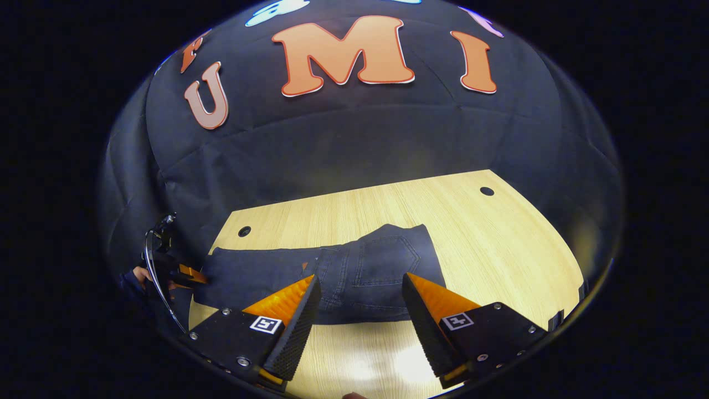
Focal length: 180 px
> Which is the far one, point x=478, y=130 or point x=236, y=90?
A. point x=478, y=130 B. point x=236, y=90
A. point x=478, y=130
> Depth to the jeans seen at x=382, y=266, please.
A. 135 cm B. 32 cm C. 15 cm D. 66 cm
B. 32 cm
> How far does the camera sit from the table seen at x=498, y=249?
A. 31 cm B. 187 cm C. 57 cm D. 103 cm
A. 31 cm
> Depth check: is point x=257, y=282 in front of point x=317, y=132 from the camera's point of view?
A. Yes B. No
A. Yes
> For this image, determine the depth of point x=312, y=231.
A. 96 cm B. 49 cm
B. 49 cm
